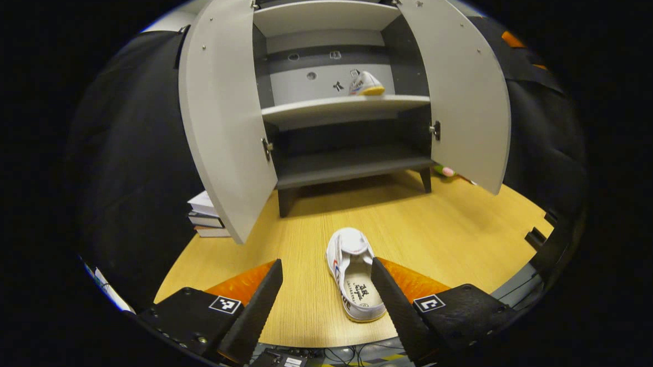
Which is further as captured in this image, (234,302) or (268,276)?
(268,276)

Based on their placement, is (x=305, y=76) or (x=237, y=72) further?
(x=305, y=76)

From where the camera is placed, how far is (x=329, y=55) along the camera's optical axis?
465mm

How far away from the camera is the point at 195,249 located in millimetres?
378

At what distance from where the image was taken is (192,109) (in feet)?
0.441

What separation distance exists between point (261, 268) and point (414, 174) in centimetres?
66.6

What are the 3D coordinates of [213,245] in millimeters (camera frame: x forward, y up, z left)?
(398, -195, 320)

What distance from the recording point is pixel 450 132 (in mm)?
337

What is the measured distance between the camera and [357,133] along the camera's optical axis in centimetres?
61.5

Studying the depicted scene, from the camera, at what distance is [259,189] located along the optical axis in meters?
0.322

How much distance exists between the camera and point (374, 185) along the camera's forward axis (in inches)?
23.76

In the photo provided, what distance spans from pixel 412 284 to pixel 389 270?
28 mm

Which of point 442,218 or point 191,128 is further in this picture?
point 442,218

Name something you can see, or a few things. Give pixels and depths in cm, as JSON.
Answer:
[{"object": "shelf", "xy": [347, 104], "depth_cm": 37.2}, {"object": "floor", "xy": [303, 280], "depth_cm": 28.4}]

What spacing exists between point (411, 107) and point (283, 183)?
0.450 metres

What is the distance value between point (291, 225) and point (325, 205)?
0.127 metres

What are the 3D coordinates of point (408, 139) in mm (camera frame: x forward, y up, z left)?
(554, 175, -282)

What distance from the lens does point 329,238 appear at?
1.276ft
